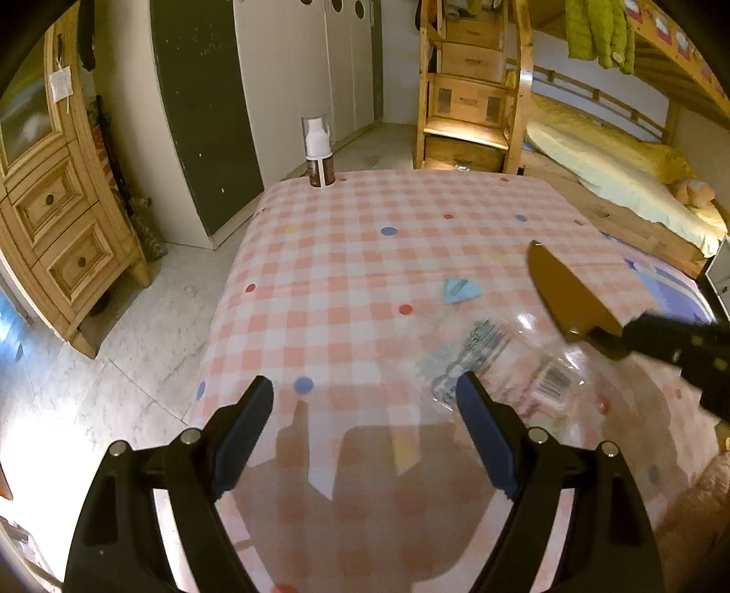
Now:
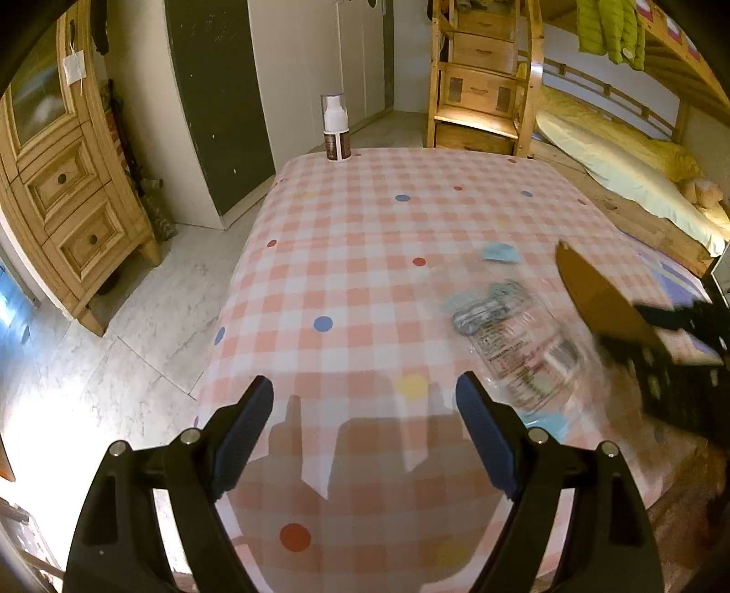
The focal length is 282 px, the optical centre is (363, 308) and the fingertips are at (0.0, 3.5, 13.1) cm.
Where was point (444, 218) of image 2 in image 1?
[434, 253]
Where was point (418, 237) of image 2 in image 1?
[406, 279]
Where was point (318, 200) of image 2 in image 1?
[300, 234]
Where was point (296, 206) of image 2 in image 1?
[277, 243]
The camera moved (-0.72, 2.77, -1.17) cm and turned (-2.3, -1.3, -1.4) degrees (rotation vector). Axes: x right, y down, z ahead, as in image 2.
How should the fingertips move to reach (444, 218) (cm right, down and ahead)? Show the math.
Match in image 1: (434, 253)
Lens distortion: too large to triangulate
Depth ≈ 23.9 cm
Right of the camera ≈ 7.3 cm
Down from the camera ≈ -8.2 cm
From the fingertips = (right, down, depth) - fingertips = (7.3, -8.2, 23.9) - (0.0, 3.5, 13.1) = (7.3, -11.7, 10.8) cm
Between the fingers? no
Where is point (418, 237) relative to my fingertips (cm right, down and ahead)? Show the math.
Match in image 1: (406, 279)
Lens distortion: small
With the camera's turn undone = (406, 279) rotated by (2.3, 1.3, 1.4) degrees = (414, 269)
Disparity in y = 269 - 237 = 32 px
Pixels from centre = 269 - 308 = -39 px
Depth = (focal length * move down - pixels from centre * move ahead) / disparity = (282 * 2.77 - (-39) * (-1.17)) / 32 = (781.14 - 45.63) / 32 = 735.51 / 32 = 23.0 cm
Right of the camera ≈ 4.6 cm
Down from the camera ≈ -6.0 cm
From the fingertips = (right, down, depth) - fingertips = (4.6, -6.0, 23.0) - (0.0, 3.5, 13.1) = (4.6, -9.5, 9.9) cm
Between the fingers? no
